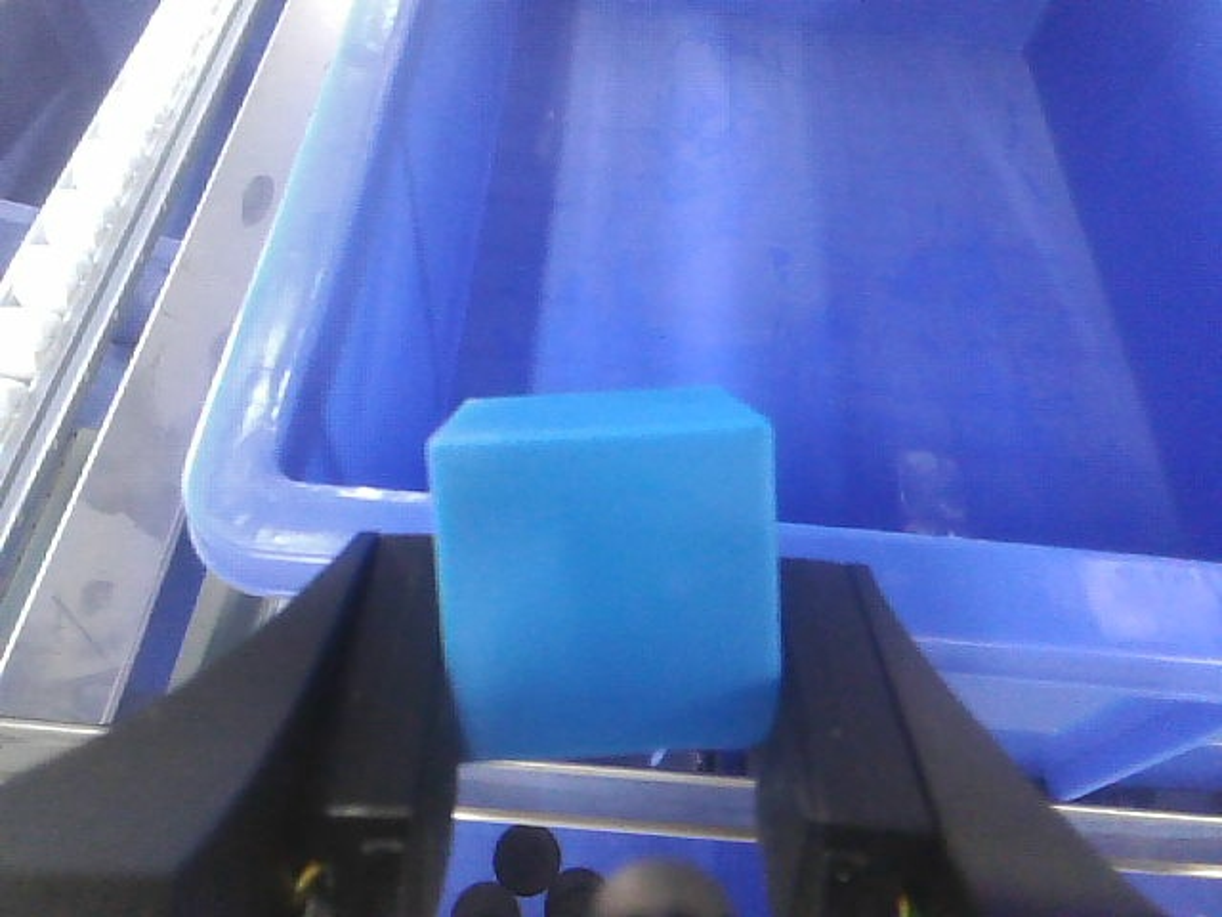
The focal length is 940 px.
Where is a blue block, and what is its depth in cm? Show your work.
Pixel: (608, 562)
Endpoints: (439, 583), (778, 565)
Apparent size = sqrt((778 - 439)**2 + (583 - 565)**2) = 339 px
Real size ~ 3.4 cm
Distance from the camera = focal length * real size / apparent size = 940 * 3.4 / 339 = 9.4 cm
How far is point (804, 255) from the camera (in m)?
0.457
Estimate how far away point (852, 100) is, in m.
0.531
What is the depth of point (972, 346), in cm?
43.2
